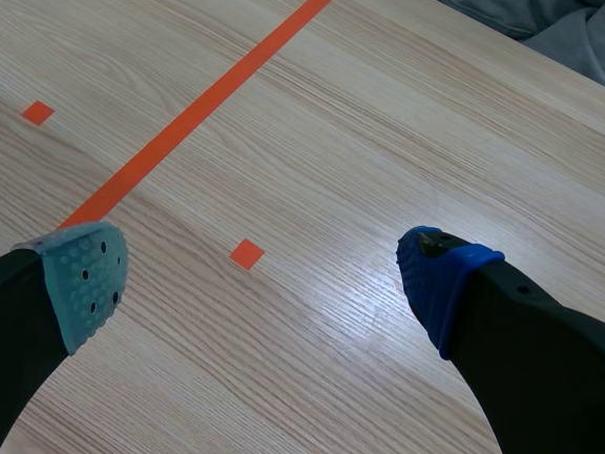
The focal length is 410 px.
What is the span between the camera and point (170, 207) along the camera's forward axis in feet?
1.06

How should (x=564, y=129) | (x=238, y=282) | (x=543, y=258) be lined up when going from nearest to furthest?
(x=238, y=282), (x=543, y=258), (x=564, y=129)

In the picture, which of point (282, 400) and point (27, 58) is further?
point (27, 58)

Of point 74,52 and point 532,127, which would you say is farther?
point 532,127

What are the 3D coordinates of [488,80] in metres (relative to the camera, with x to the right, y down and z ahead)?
(0.202, -0.159, 0.444)

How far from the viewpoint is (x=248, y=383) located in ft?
0.91

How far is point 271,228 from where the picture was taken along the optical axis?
329 mm

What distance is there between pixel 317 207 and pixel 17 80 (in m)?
0.29

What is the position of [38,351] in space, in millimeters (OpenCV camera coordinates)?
(-57, 27, 86)

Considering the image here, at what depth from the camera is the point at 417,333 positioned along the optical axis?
309 mm

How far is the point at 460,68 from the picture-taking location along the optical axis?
0.45m

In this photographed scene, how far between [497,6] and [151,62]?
1.688ft

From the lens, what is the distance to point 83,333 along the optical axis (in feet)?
0.33

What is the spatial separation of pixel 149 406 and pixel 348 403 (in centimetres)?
13.1

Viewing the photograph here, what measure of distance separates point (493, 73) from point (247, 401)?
418mm

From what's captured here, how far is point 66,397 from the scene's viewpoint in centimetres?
25.6

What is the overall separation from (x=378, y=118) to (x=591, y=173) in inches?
8.74

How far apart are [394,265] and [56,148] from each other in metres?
0.29

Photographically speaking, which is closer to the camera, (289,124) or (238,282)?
(238,282)

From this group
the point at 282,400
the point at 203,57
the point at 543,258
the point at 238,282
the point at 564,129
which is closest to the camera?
the point at 282,400

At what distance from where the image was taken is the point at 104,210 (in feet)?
1.03

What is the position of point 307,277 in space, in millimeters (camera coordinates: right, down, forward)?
(3, 39, 315)

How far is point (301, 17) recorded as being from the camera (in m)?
0.44
